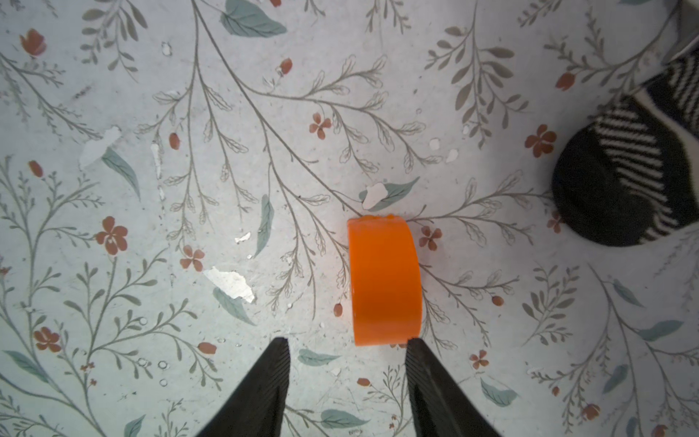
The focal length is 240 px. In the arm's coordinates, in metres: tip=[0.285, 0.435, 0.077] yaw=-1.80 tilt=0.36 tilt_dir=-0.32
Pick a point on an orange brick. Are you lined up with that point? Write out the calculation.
Orange brick: at (384, 281)
Spot straight below the gripper: (344, 291)
Error right in the image ≈ 0.017 m
Error up in the image ≈ 0.020 m
Image right, in the arm's axes = (cos(yaw), sin(yaw)) = (cos(-1.80), sin(-1.80)) = (-0.227, -0.974)
Image up, in the arm's axes = (-sin(yaw), cos(yaw)) = (0.974, -0.227)
Move = error right * image right + error up * image up = 0.017 * (-0.227, -0.974) + 0.020 * (0.974, -0.227) = (0.016, -0.021) m
Target = tip + move = (0.285, 0.435) + (0.016, -0.021) = (0.301, 0.414) m
Length of the move = sqrt(0.016^2 + (-0.021)^2) = 0.026 m
Lined up (within 0.02 m)? 0.026 >= 0.02, so no
